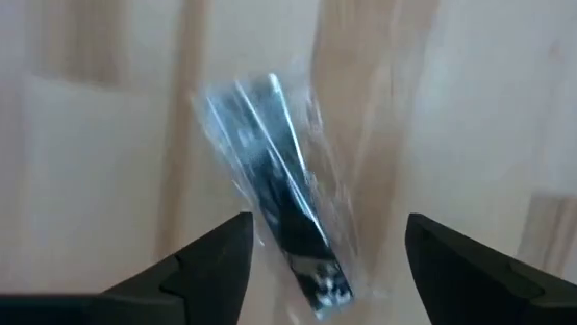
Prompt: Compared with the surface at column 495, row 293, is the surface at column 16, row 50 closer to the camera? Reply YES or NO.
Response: NO

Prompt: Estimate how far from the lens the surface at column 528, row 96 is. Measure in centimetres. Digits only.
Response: 11.8

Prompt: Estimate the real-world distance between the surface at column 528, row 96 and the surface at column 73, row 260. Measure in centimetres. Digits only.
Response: 17.0

